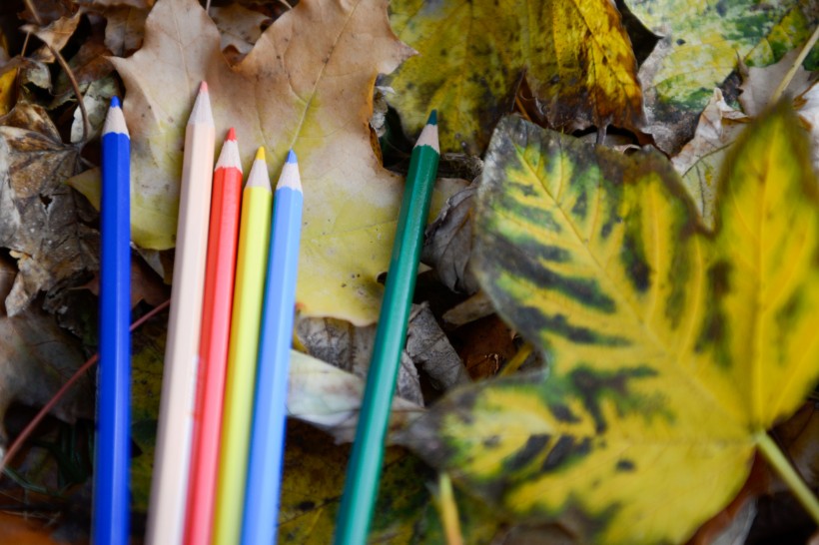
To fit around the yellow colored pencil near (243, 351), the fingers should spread 7 millimetres.
